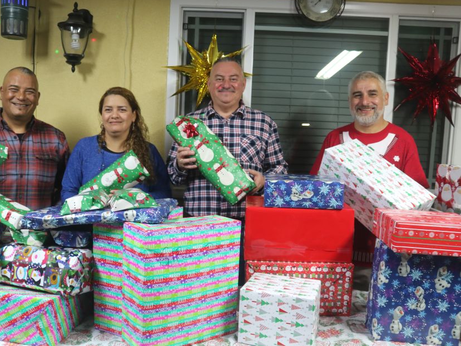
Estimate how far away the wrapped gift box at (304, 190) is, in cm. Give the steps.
Edges: (263, 191), (344, 193)
Real size ≈ 31.3 cm
Size in pixels = sqrt((344 - 263)^2 + (193 - 191)^2) = 81 px
Focal length ≈ 440 px
Distance = focal length * real size / size in pixels = 440 * 31.3 / 81 = 170.0 cm
